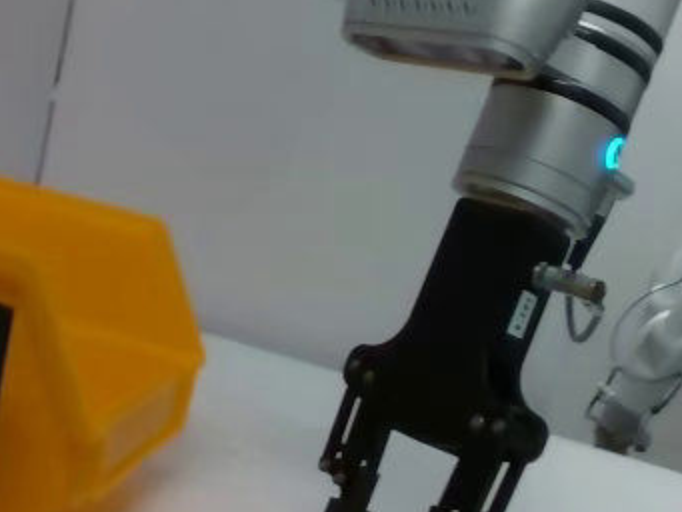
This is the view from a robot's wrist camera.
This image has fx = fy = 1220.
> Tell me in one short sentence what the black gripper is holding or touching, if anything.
Nothing can be seen in the gripper, though its fingertips are out of view.
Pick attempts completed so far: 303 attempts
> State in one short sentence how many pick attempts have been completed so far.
303 pick attempts have been completed so far.
> Is pixel x=163, y=369 in front of pixel x=545, y=459, as seen from the camera? Write 1 for yes and 0 for no.
1
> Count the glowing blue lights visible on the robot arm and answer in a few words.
One blue light
> What depth does the camera see pixel x=437, y=163 at? Roughly is fine.
33 inches.
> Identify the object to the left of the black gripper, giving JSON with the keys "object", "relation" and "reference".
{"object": "orange plastic bin", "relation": "left of", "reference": "black gripper"}
> From where this photo was taken, how far away is the spot @ x=53, y=335? Roughly is fine.
18 inches.
